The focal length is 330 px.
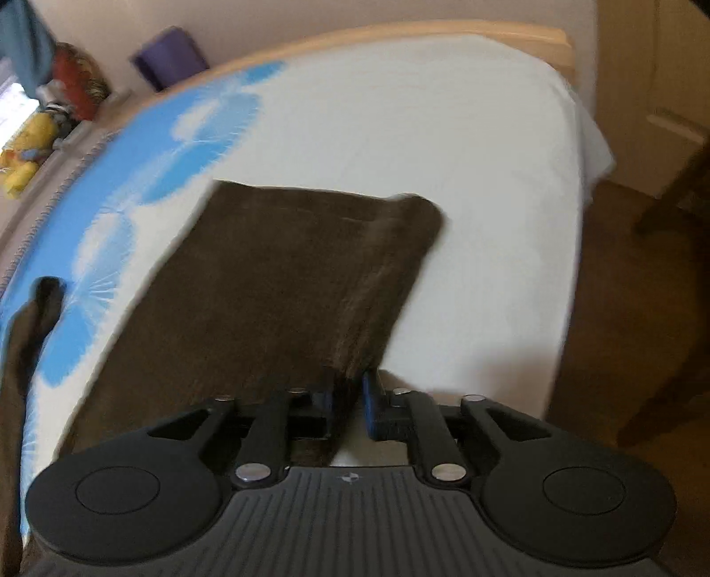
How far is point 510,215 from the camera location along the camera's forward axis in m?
0.19

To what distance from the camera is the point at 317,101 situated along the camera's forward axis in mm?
358

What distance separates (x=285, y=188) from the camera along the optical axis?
26.9 centimetres

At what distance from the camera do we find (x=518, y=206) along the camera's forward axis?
19.0cm

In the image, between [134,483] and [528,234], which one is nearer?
[134,483]

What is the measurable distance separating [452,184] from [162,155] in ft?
1.61

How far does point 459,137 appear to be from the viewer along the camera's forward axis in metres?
0.24

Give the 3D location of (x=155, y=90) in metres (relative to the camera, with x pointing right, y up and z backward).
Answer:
(-0.757, 0.799, -0.935)

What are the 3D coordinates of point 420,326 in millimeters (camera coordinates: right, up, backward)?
(36, -15, -172)

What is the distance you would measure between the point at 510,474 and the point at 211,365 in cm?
17.0

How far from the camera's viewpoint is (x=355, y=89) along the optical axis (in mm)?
346

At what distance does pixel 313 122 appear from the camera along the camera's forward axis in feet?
1.08

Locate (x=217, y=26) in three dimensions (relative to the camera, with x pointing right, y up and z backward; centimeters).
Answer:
(-48.5, 98.3, -83.2)

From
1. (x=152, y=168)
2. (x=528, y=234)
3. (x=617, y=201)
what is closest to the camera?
(x=528, y=234)

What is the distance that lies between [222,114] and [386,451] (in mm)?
528

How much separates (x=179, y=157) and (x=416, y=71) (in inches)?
13.88

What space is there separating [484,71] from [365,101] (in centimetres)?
14.8

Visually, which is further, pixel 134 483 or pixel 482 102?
pixel 482 102

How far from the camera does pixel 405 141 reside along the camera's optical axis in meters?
0.26

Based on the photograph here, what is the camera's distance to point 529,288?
0.16 meters

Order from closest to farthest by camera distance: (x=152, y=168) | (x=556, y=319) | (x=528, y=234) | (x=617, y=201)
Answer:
(x=556, y=319)
(x=528, y=234)
(x=152, y=168)
(x=617, y=201)

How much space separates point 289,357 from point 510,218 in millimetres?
157

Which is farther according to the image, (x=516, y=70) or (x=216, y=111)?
(x=216, y=111)
